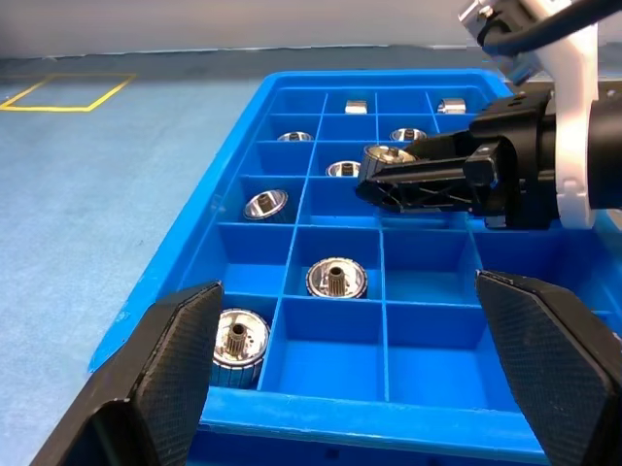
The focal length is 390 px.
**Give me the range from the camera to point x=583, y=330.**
0.067 m.

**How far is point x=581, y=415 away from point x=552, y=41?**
0.121 m.

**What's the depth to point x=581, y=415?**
0.063 m.

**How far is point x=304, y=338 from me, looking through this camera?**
0.204 m.

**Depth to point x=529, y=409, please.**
0.080 m.

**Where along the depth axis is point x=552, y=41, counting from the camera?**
0.127 m.

